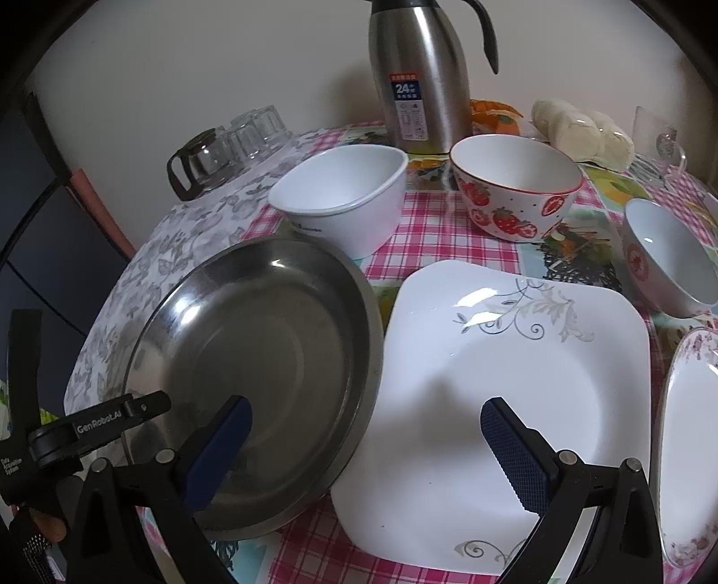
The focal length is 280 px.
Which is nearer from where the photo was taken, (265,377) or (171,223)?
(265,377)

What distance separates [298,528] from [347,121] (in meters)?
0.631

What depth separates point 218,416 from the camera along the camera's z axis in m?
0.084

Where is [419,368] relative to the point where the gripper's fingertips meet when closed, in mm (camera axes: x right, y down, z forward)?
(30, -8, 20)

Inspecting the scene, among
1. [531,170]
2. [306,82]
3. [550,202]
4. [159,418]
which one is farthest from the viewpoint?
[306,82]

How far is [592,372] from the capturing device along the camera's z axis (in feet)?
0.403

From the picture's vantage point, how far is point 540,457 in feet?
0.204

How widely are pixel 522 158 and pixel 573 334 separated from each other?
17.5 centimetres

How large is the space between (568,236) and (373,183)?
0.622ft

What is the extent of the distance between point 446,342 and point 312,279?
112 mm

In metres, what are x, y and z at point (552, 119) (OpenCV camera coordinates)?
(0.251, -0.263, 0.229)

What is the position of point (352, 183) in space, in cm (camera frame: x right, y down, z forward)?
(-1.1, -13.2, 24.9)

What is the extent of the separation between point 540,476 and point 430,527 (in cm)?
7.0

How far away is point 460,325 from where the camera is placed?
0.159 m

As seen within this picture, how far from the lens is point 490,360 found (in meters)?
0.148

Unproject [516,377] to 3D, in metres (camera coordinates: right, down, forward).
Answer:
(0.087, 0.035, 0.138)

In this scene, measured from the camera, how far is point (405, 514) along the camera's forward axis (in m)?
0.104

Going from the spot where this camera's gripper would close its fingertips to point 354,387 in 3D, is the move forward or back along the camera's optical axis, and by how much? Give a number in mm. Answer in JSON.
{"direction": "forward", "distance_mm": 23}

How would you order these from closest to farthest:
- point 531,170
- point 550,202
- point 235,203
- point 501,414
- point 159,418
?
1. point 501,414
2. point 550,202
3. point 159,418
4. point 531,170
5. point 235,203

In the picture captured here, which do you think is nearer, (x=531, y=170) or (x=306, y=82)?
(x=531, y=170)

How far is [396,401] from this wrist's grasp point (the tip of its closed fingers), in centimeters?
1.9

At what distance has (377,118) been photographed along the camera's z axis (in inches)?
17.69

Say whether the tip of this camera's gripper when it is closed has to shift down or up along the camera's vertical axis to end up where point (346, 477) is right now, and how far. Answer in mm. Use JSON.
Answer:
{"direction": "down", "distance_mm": 35}

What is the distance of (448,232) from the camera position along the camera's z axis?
22.3 cm

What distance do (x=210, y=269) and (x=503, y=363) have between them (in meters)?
0.250

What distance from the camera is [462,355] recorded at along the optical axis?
15.4 centimetres

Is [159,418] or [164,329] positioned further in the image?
[164,329]
